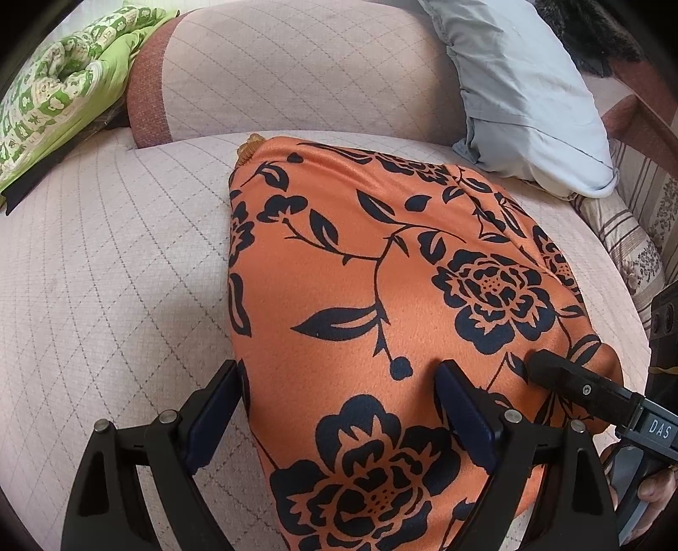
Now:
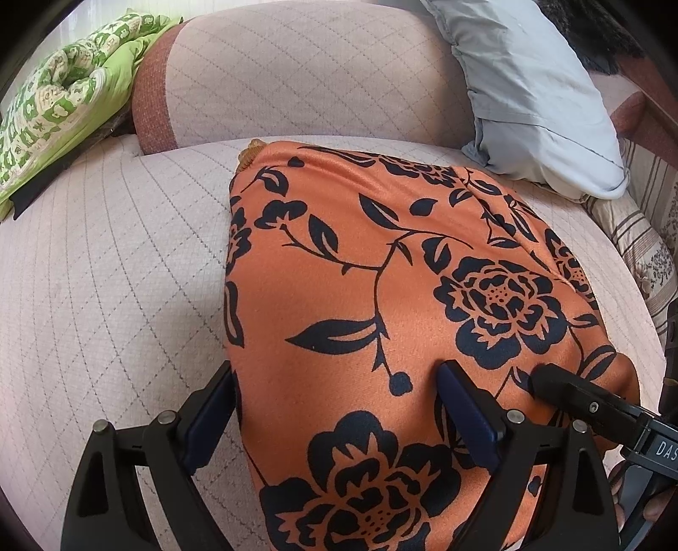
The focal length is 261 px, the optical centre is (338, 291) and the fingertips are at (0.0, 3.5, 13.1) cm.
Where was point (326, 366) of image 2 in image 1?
[329, 353]
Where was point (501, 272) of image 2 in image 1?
[493, 264]
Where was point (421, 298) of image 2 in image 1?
[420, 284]
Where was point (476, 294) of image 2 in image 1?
[470, 283]
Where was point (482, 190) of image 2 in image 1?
[474, 188]
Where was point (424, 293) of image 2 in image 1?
[422, 280]
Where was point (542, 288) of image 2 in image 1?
[532, 280]
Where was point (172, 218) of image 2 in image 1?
[170, 211]
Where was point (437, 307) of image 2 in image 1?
[436, 292]
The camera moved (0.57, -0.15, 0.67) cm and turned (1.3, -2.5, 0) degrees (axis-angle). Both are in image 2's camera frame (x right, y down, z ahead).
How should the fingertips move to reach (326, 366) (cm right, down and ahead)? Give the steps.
Match in image 1: (329, 353)
Lens distortion: too large to triangulate
Depth ~ 8.9 cm
Right of the camera = (x - centre x) * depth / focal length = (326 - 338) * 8.9 / 261 = -0.4 cm
Down from the camera = (y - centre y) * depth / focal length = (366 - 291) * 8.9 / 261 = 2.6 cm
Offset = (right, down, depth) - fingertips = (-0.4, 2.6, 8.9) - (0.0, 3.5, 13.1) = (-0.4, -0.9, -4.2) cm
If I closed now, would that point be between the fingertips? no
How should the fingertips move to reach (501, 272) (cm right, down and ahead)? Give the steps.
Match in image 1: (493, 264)
Lens distortion: too large to triangulate
Depth ~ 12.5 cm
Right of the camera ~ 9.1 cm
Down from the camera ~ -1.1 cm
Offset = (right, down, depth) - fingertips = (9.1, -1.1, 12.5) - (0.0, 3.5, 13.1) = (9.1, -4.6, -0.6) cm
If I closed now, would that point be between the fingertips? no
